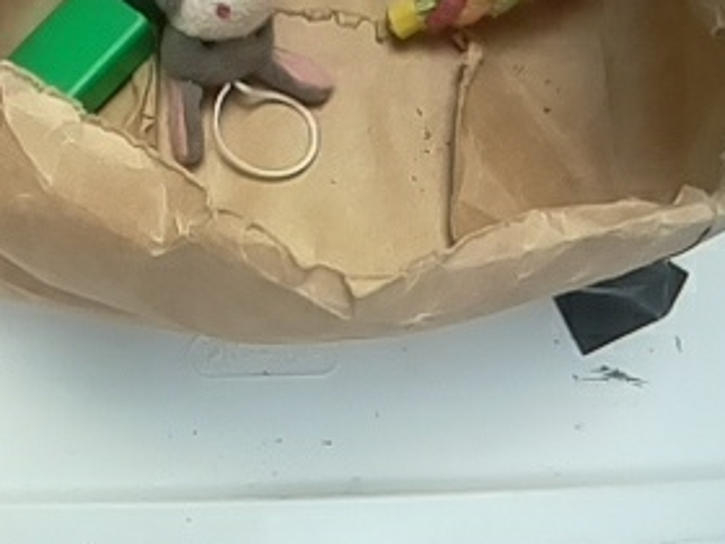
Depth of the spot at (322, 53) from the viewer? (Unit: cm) 30.8 centimetres
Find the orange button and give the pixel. not in view
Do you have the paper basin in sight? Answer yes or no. yes
